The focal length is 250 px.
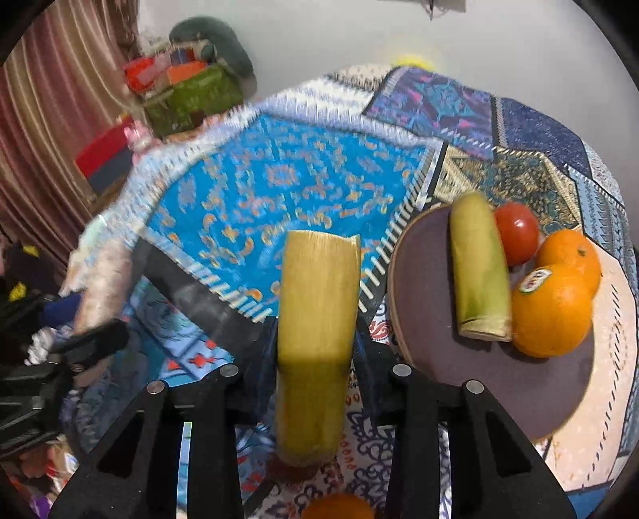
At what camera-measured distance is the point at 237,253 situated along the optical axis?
0.615 ft

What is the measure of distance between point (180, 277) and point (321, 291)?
138 millimetres

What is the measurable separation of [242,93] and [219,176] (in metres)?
1.459

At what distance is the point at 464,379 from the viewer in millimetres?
110

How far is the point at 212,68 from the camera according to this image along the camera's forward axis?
37.12 inches

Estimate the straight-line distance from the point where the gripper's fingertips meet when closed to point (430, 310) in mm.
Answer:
72

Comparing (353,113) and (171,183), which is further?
(353,113)

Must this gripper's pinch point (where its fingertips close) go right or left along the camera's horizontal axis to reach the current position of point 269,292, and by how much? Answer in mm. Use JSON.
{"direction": "left", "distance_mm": 30}

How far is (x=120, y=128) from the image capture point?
55.6 cm

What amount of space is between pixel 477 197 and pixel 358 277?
12.2 cm

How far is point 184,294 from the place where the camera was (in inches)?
6.72

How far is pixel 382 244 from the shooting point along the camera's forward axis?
0.567 feet

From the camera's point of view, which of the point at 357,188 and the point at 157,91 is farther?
the point at 157,91

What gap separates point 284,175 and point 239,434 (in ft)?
0.701

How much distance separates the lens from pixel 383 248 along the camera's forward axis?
171 millimetres

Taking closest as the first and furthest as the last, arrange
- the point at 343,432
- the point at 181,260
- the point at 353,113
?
the point at 343,432, the point at 181,260, the point at 353,113

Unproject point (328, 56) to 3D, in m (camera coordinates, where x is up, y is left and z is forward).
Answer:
(1.022, -0.080, 0.892)

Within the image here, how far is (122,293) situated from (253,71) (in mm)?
1513

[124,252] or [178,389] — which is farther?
[124,252]

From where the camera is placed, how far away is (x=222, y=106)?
1125 millimetres

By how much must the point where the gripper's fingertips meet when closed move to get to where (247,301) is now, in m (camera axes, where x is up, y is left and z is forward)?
(0.011, 0.046, 0.038)

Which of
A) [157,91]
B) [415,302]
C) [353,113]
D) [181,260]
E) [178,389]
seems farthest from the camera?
[157,91]

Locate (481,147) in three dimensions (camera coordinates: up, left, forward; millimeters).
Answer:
(164, -236, 256)

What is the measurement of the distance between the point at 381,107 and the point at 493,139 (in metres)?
0.180

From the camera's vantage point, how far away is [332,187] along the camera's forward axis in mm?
214

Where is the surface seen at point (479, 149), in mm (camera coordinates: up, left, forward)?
(157, -230, 253)

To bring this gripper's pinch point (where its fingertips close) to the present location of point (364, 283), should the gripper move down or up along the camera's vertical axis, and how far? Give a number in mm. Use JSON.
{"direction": "up", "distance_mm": 24}
